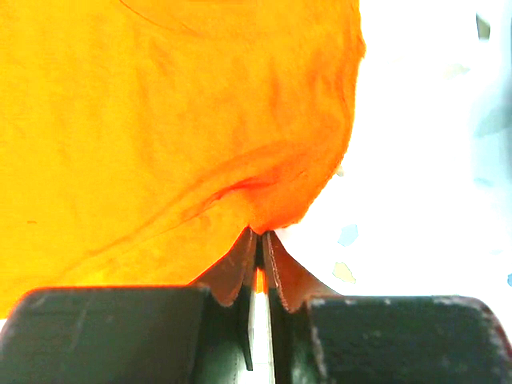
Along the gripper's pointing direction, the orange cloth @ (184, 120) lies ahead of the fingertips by five centimetres.
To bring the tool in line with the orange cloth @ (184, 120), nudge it left.
